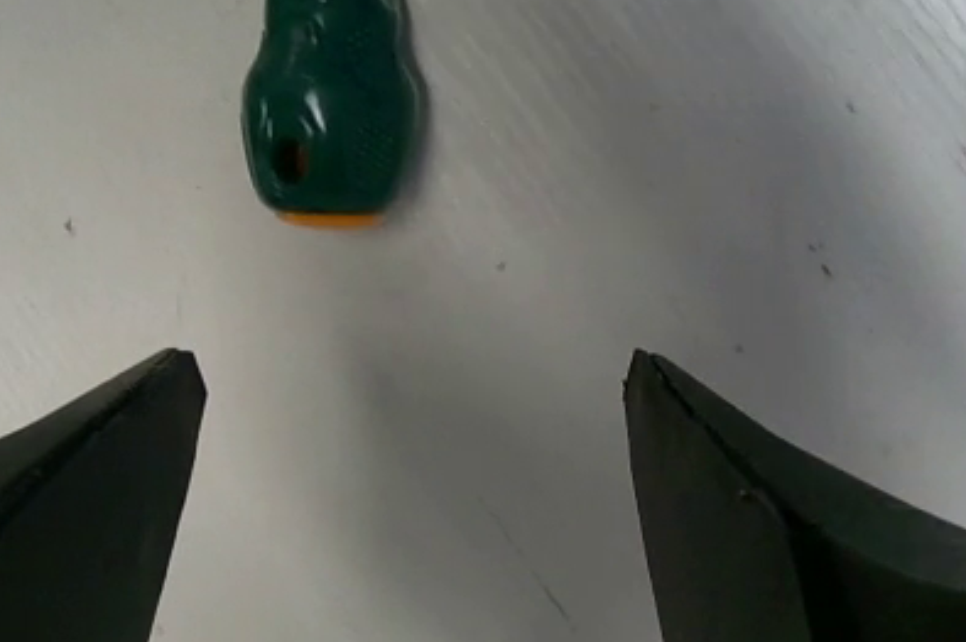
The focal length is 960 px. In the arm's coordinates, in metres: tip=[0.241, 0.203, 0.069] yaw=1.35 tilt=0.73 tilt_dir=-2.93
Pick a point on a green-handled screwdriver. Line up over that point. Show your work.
Green-handled screwdriver: at (334, 96)
Going straight down, the gripper lands at: (517, 289)
Gap right in the picture ≈ -0.026 m
Gap up in the picture ≈ 0.040 m
Picture right, in the arm's axes = (cos(yaw), sin(yaw)) = (cos(1.35), sin(1.35)) = (0.219, 0.976)
Picture up, in the arm's axes = (-sin(yaw), cos(yaw)) = (-0.976, 0.219)
Move = gap right × picture right + gap up × picture up = -0.026 × (0.219, 0.976) + 0.040 × (-0.976, 0.219) = (-0.045, -0.017) m
New position = tip + move = (0.241, 0.203) + (-0.045, -0.017) = (0.196, 0.186) m
Length of the move = √((-0.045)² + (-0.017)²) = 0.048 m
Lined up before the move (within 0.02 m)? 0.048 ≥ 0.02, so no
